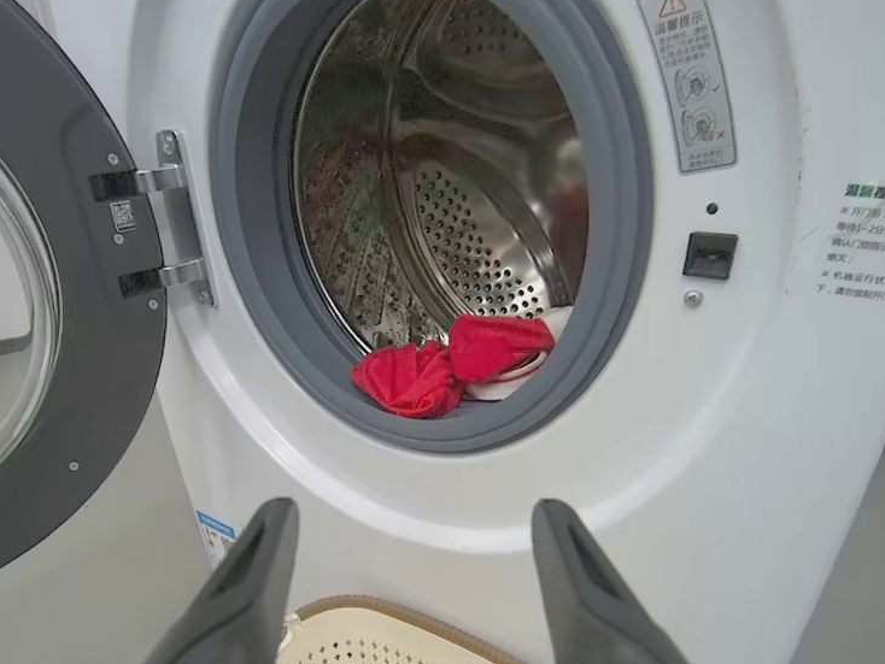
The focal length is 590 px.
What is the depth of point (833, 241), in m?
0.245
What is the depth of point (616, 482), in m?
0.373
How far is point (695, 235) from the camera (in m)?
0.289
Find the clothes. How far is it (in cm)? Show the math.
Position in the image: (457, 359)
Edge pixels: (371, 397), (547, 328)
Span in the image = √((547 − 371)² + (397 − 328)²) = 189 px
Real span ≈ 14.7 cm
Depth = focal length × real span / span in the image = 590 × 14.7 / 189 = 45.9 cm
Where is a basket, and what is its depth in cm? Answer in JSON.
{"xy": [439, 634], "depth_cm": 49.8}
